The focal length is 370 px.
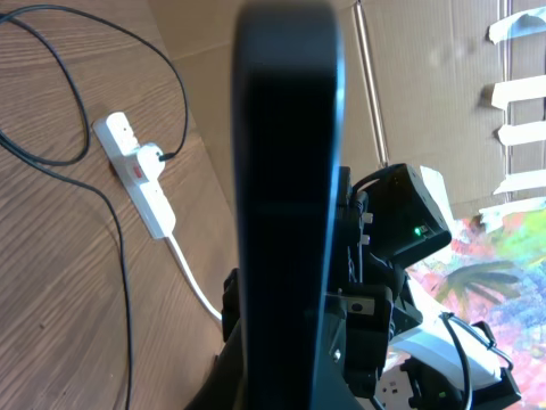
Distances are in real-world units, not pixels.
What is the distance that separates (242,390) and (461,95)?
96.1 cm

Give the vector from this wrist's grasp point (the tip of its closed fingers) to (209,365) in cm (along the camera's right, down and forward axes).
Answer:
(-12.1, 26.8, 60.5)

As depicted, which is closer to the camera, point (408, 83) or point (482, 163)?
point (408, 83)

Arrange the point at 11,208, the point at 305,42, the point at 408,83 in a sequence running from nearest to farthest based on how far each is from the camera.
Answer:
the point at 305,42 → the point at 11,208 → the point at 408,83

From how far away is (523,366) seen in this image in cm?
128.5

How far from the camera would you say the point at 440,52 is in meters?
0.82

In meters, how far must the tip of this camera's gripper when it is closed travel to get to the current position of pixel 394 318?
0.25

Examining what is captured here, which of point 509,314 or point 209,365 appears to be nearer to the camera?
point 209,365

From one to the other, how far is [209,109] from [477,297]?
1.00m

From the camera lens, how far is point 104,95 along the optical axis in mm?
576

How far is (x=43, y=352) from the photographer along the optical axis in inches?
14.61

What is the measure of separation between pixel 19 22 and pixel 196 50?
0.47m

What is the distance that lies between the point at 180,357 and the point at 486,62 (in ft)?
2.92

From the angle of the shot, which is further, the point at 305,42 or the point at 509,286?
the point at 509,286

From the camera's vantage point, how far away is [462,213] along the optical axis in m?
1.01

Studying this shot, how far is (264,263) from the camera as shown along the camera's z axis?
0.175 ft

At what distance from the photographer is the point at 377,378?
8.65 inches

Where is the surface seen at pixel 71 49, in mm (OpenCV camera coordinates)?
(-283, -218, 526)

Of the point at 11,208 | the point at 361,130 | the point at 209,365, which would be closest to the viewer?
the point at 11,208

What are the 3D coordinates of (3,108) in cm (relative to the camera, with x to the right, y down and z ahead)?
(-28.2, -10.1, 39.4)

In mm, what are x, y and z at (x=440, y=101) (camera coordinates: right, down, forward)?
(404, -248, 873)

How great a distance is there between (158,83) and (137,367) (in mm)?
548

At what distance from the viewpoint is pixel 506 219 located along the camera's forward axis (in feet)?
3.32

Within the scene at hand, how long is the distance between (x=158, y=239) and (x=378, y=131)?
590 millimetres

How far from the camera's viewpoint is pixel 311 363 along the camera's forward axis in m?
0.06

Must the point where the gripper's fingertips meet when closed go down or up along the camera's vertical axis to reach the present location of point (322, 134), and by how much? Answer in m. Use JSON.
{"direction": "up", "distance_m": 0.042}

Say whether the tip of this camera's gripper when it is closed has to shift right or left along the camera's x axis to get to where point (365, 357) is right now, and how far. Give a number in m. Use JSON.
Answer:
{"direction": "right", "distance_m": 0.053}
